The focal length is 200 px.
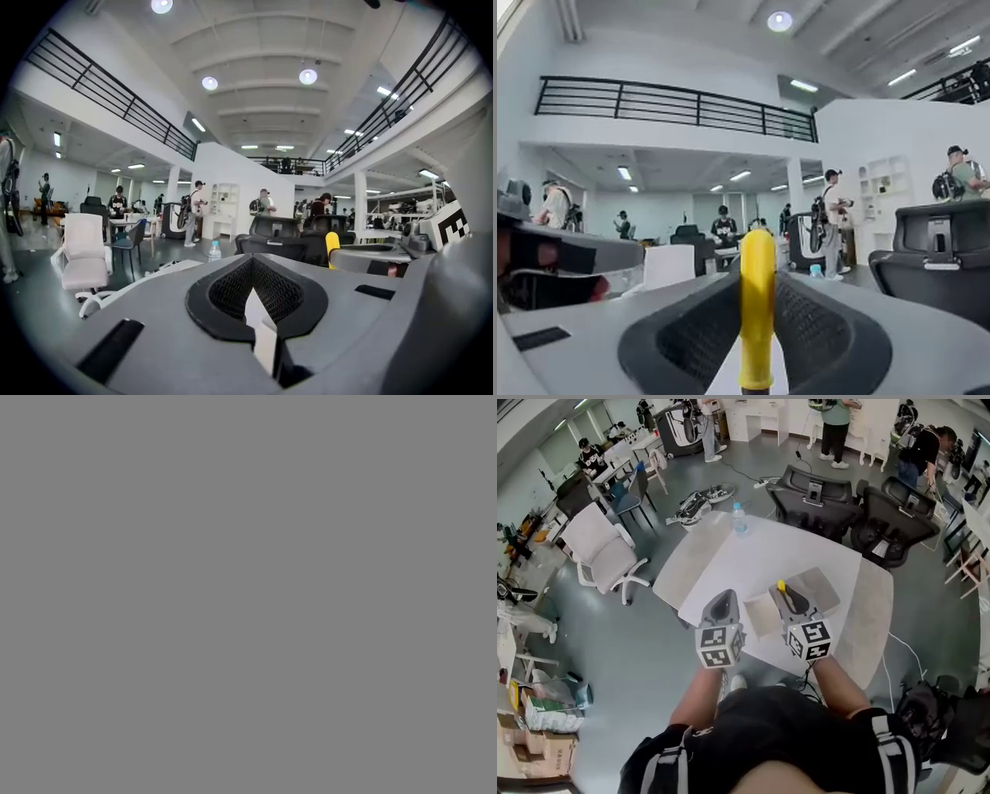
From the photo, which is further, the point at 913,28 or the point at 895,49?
the point at 895,49

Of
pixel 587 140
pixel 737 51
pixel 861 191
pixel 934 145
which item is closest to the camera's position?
pixel 934 145

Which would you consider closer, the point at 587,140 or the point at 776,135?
the point at 587,140

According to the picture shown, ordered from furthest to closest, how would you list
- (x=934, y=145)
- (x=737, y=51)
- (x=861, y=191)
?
(x=737, y=51)
(x=861, y=191)
(x=934, y=145)

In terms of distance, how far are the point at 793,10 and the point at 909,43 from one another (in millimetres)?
3413

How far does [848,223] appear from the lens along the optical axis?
3505mm

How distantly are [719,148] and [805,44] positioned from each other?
4.09m

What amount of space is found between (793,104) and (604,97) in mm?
4411

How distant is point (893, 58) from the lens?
4.15m

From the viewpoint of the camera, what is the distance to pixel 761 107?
421.6 centimetres

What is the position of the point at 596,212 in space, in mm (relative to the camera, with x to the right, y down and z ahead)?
(-4629, 562, 5683)

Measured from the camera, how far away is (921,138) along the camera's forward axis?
2.42 metres

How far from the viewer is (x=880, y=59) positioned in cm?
433.4

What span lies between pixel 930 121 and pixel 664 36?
5338mm

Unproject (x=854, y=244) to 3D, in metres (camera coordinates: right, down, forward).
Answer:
(1.964, 0.882, 3.267)

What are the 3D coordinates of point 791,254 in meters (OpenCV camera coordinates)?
(0.904, 1.083, 3.697)

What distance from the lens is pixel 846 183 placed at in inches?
145.73

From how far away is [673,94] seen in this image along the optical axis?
3481mm

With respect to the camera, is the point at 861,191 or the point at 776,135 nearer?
the point at 861,191

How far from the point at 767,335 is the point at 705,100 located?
4.20 meters

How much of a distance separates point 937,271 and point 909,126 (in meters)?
3.37

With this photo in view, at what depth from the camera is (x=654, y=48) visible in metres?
3.37

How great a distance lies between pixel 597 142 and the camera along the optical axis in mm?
2885
